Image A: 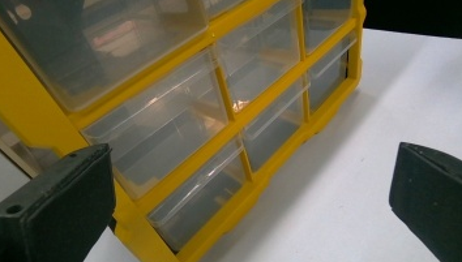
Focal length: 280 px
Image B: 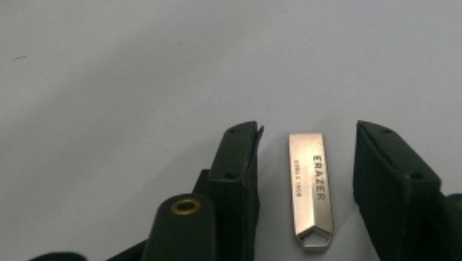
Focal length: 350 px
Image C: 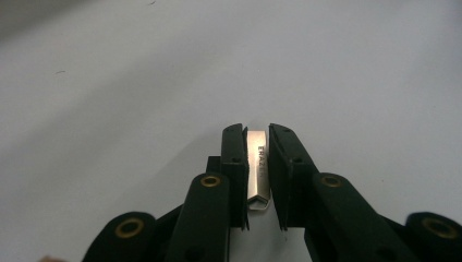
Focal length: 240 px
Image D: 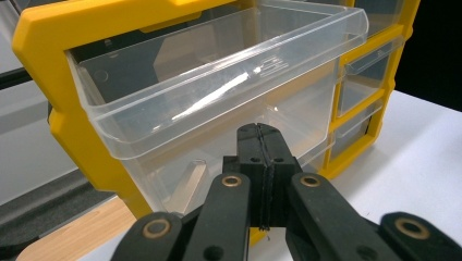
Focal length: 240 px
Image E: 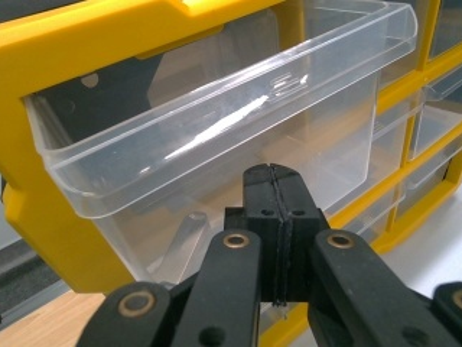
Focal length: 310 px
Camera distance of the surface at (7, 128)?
Approximately 9.2 cm.
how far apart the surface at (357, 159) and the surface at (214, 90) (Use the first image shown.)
roughly 21.7 cm
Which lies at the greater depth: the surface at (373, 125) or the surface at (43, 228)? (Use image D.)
I think the surface at (43, 228).
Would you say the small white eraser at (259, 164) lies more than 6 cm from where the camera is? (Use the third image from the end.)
Yes.
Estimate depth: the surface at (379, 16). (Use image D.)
The camera is 28.2 cm from the surface at (379, 16).
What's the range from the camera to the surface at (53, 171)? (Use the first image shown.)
Looks like 7.0 cm.
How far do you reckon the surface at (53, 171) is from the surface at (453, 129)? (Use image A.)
Looks like 43.6 cm.
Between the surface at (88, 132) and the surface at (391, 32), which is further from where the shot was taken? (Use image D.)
I think the surface at (391, 32).
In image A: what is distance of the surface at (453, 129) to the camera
Maybe 36.1 cm.
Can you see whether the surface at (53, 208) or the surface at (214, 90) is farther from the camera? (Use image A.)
The surface at (214, 90) is the farther one.
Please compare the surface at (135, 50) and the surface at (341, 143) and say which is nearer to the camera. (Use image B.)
The surface at (341, 143), I think.
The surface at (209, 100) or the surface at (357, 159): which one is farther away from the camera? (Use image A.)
The farther one is the surface at (357, 159).
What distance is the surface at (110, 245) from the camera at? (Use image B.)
I'd say 10.7 cm.
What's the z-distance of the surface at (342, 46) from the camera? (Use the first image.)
38.2 cm from the camera.
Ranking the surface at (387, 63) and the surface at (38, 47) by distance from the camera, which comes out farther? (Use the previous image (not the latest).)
The surface at (387, 63), it's more distant.
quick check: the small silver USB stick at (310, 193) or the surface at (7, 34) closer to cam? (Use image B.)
It's the small silver USB stick at (310, 193).
